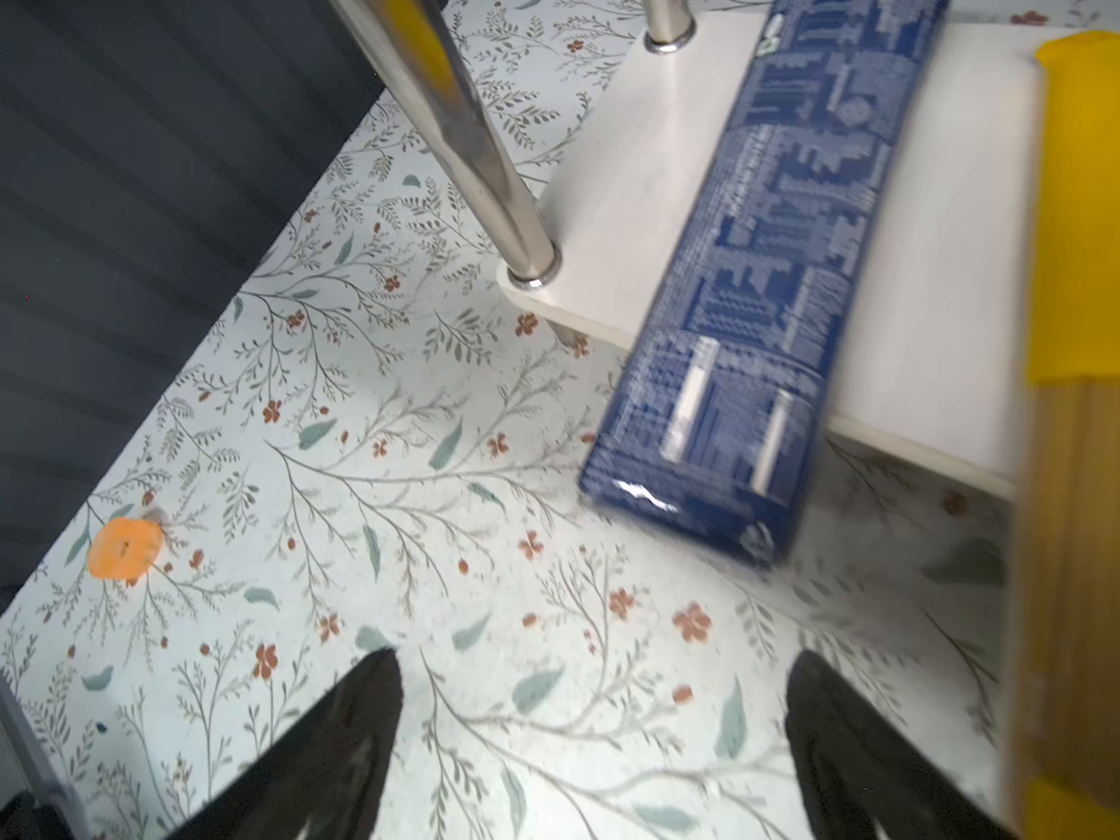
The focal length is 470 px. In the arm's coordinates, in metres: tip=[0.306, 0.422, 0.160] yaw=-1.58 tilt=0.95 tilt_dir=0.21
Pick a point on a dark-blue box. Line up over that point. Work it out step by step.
Dark-blue box: at (768, 291)
Where the gripper would land: (682, 662)
Error right in the picture: about 0.052 m
Error up in the picture: about 0.107 m
Picture right, in the arm's axes = (cos(yaw), sin(yaw)) = (cos(-1.58), sin(-1.58)) = (-0.009, -1.000)
Picture up, in the arm's axes = (-sin(yaw), cos(yaw)) = (1.000, -0.009)
Move = error right * picture right + error up * picture up = 0.052 * (-0.009, -1.000) + 0.107 * (1.000, -0.009) = (0.107, -0.053) m
Goal = tip + move = (0.306, 0.422) + (0.107, -0.053) = (0.413, 0.369) m
Distance to move = sqrt(0.107^2 + (-0.053)^2) = 0.119 m
Lined up already (within 0.02 m)? 0.119 >= 0.02, so no
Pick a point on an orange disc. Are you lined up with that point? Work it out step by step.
Orange disc: at (126, 547)
Where the gripper would land: (682, 662)
Error right in the picture: about -0.377 m
Error up in the picture: about 0.069 m
Picture right, in the arm's axes = (cos(yaw), sin(yaw)) = (cos(-1.58), sin(-1.58)) = (-0.009, -1.000)
Picture up, in the arm's axes = (-sin(yaw), cos(yaw)) = (1.000, -0.009)
Move = error right * picture right + error up * picture up = -0.377 * (-0.009, -1.000) + 0.069 * (1.000, -0.009) = (0.072, 0.376) m
Goal = tip + move = (0.306, 0.422) + (0.072, 0.376) = (0.378, 0.798) m
Distance to move = sqrt(0.072^2 + 0.376^2) = 0.383 m
Lined up (within 0.02 m)? 0.383 >= 0.02, so no
